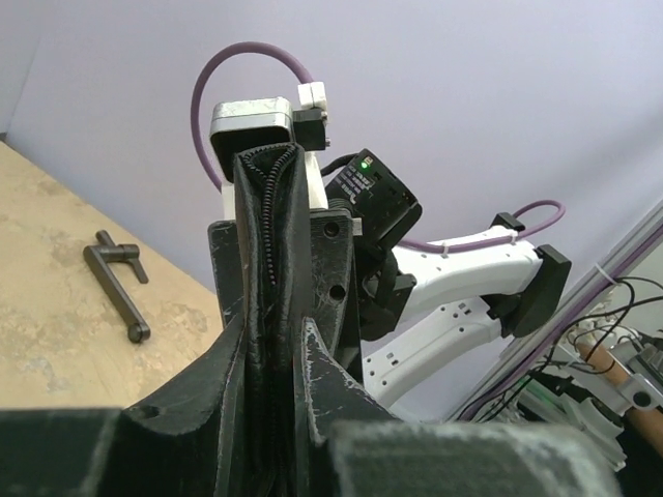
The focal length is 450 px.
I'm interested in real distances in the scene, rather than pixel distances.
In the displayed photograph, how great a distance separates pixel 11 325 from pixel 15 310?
0.03 meters

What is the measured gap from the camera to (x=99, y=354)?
0.55 metres

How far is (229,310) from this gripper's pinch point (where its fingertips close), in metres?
0.08

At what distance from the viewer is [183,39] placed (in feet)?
2.40

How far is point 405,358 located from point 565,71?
1.556 ft

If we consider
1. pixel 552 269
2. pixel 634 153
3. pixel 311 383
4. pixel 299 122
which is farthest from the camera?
pixel 634 153

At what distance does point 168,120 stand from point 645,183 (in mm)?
769

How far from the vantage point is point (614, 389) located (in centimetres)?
77.2

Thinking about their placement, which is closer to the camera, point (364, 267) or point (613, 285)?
point (364, 267)

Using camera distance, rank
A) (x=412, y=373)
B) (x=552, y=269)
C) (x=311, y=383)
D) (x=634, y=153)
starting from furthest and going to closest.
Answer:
1. (x=634, y=153)
2. (x=412, y=373)
3. (x=552, y=269)
4. (x=311, y=383)

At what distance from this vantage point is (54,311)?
0.56 meters

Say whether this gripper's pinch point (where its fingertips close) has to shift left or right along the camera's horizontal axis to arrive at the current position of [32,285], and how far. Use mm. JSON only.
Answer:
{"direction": "left", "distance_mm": 387}

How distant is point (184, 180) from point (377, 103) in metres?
0.37

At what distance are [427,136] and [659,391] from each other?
463 millimetres

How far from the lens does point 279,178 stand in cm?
13.6

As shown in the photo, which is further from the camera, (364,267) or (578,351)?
(578,351)

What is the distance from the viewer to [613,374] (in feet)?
2.52

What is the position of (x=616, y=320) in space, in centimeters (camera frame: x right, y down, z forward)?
(46.8, 11.9, 75.8)

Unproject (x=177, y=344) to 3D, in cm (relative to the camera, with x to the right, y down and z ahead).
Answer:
(-23.1, 14.4, 65.1)

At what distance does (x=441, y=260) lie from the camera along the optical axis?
440mm

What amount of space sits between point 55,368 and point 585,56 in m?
0.81

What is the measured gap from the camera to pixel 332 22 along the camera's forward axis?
68.9 cm

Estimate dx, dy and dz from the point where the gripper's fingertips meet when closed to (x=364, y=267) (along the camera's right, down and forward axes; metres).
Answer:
(0.042, -0.011, 0.190)

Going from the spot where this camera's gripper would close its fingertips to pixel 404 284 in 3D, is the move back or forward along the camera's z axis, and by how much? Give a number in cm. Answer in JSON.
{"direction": "forward", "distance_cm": 23.7}

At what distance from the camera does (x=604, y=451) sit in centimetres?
124.2

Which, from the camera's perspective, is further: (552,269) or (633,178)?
(633,178)

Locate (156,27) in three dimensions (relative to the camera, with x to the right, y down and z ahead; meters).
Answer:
(-0.296, -0.374, 0.732)
